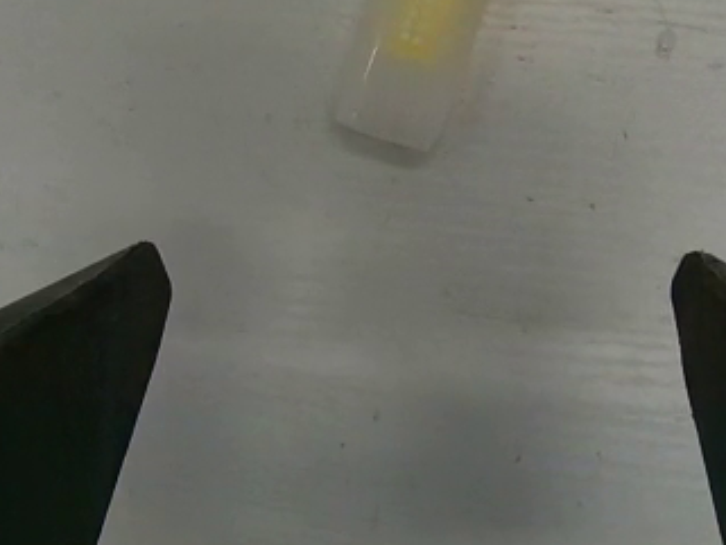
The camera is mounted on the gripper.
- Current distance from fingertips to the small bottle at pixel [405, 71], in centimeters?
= 5.4
